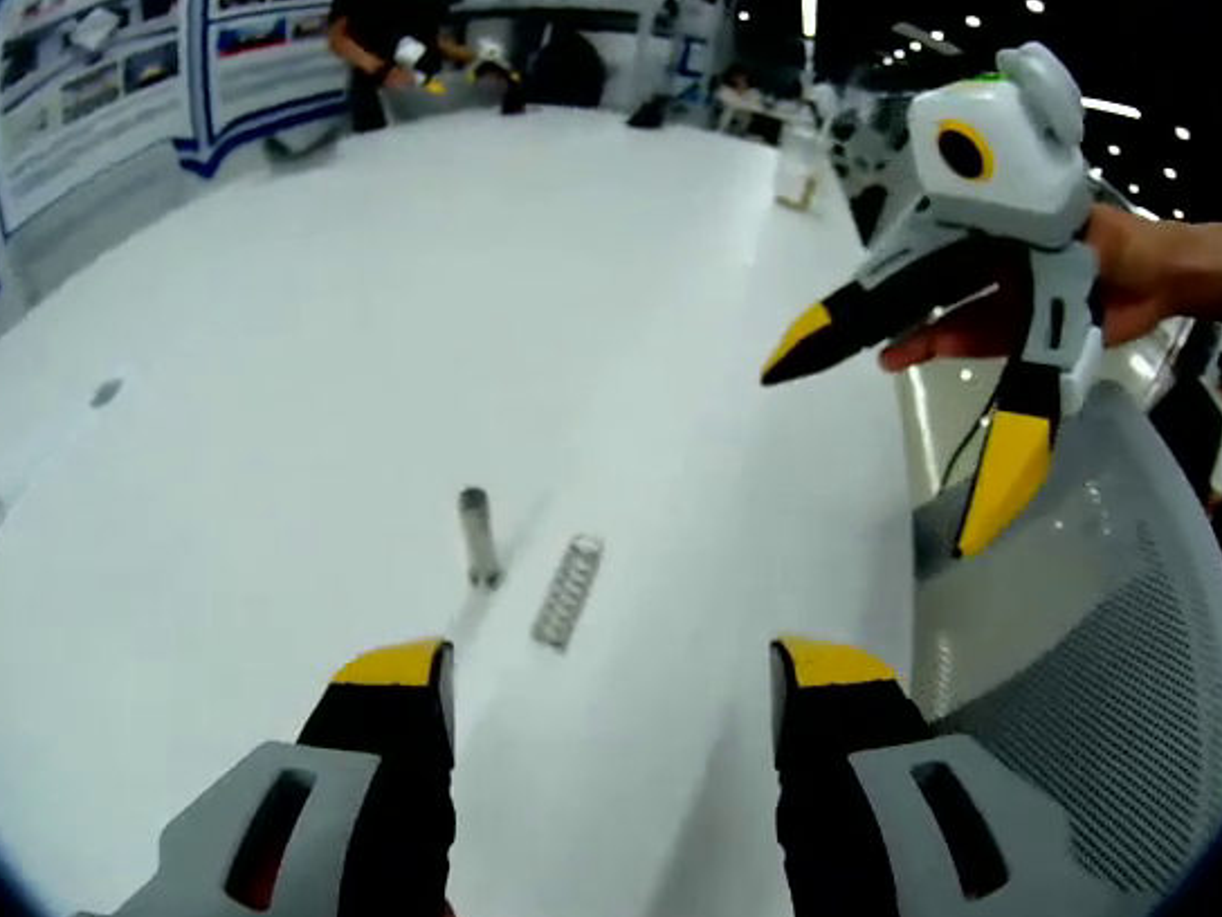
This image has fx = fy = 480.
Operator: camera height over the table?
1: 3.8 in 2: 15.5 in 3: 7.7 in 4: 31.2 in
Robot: 3
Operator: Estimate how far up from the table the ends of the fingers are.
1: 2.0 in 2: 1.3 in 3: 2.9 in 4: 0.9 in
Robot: 3
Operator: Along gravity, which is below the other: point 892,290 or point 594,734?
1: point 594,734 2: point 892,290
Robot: 1
